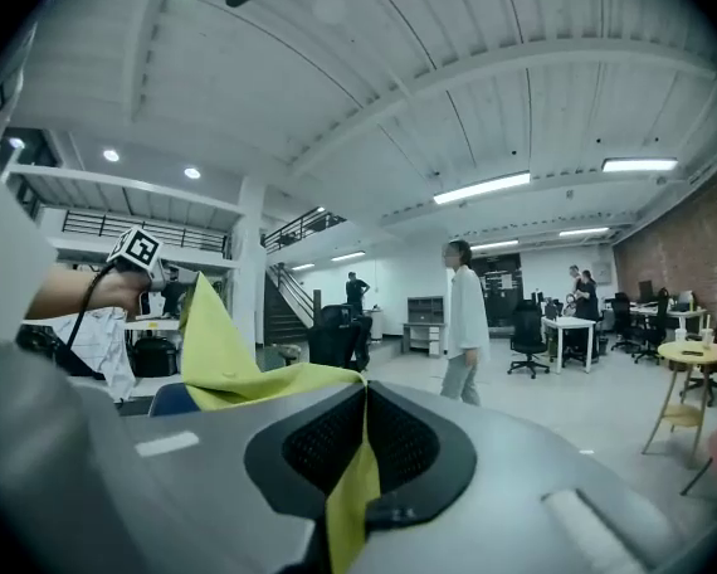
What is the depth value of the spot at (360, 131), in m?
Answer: 1.40m
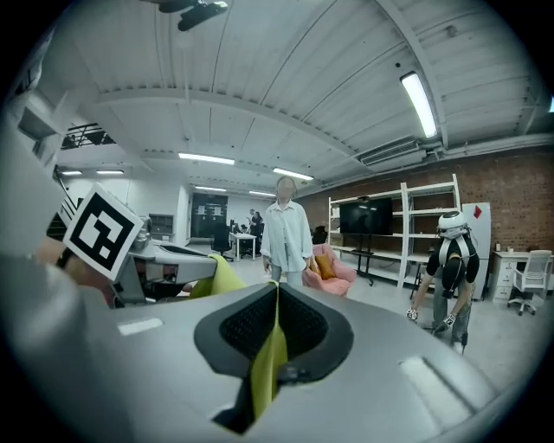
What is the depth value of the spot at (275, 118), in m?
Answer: 1.59m
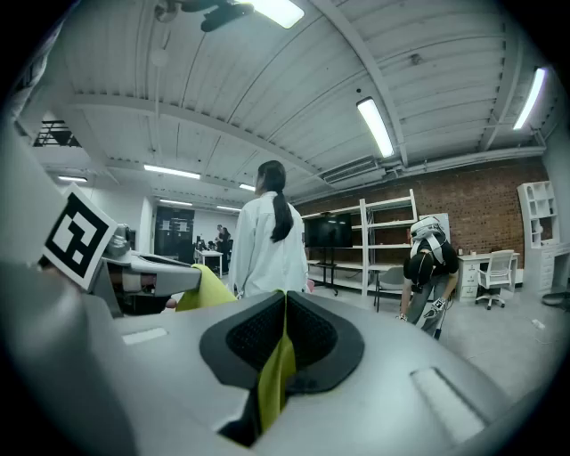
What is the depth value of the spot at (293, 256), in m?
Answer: 0.77m
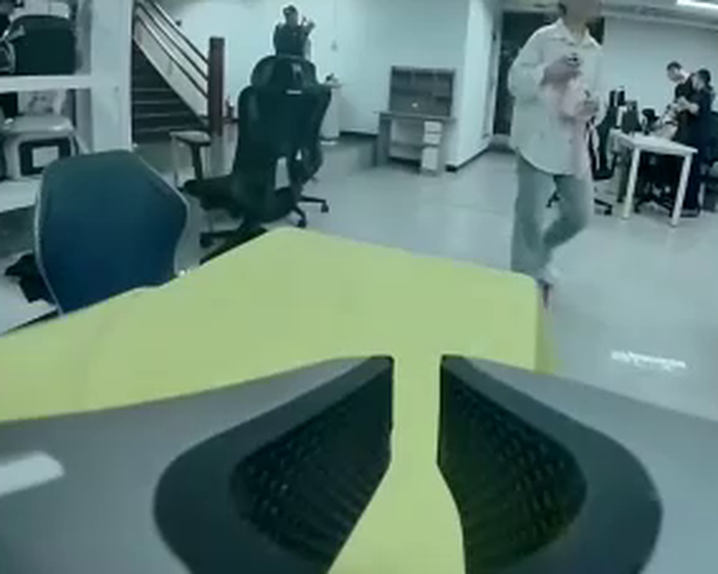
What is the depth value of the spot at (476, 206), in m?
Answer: 3.19m
